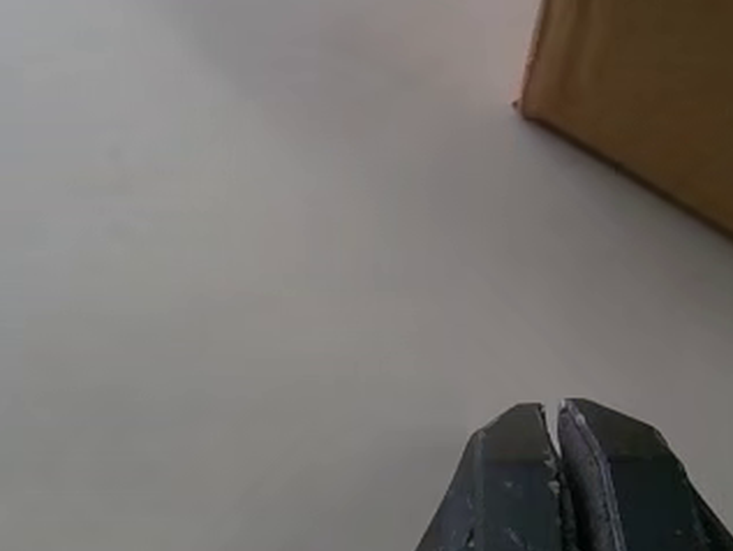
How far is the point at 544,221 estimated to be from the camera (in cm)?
12.7

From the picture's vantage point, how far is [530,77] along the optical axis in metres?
0.133

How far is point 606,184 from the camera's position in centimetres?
13.1

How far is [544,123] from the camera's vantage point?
13.7 cm

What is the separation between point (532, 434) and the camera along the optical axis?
0.082 meters

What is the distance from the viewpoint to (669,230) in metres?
0.127

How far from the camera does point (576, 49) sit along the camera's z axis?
0.123 m

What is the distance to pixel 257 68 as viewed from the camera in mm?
141
